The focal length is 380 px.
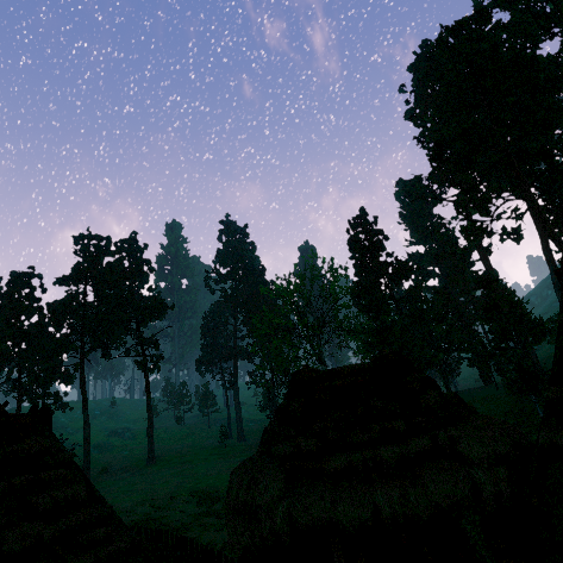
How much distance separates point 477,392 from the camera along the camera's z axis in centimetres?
5195

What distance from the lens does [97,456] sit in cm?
7080

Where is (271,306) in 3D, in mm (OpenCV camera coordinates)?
(-1695, 4170, 68637)

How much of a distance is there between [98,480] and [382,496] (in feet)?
188

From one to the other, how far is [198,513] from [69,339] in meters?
41.4

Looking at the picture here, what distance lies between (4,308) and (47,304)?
7433 millimetres

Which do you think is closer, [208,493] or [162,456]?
[208,493]

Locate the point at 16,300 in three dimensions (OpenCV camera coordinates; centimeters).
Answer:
(-3660, 243, 5261)

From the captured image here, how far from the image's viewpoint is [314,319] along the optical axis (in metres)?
55.0

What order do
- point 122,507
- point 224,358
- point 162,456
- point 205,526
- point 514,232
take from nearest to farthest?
point 205,526, point 514,232, point 122,507, point 162,456, point 224,358

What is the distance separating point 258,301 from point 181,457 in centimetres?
2693

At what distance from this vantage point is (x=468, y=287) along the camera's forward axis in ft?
215

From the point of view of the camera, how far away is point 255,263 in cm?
7924

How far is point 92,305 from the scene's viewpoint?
58.3 meters

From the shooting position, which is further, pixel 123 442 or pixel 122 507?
pixel 123 442

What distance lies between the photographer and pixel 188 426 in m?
82.1

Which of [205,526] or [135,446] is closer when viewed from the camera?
[205,526]

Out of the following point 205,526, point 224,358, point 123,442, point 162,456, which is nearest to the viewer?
point 205,526

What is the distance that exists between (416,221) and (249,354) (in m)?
39.6

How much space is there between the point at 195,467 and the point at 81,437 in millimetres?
44833

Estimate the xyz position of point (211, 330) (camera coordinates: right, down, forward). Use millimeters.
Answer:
(-13619, 9136, 74951)

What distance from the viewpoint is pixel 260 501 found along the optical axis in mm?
8547

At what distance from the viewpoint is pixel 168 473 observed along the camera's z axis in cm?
4846
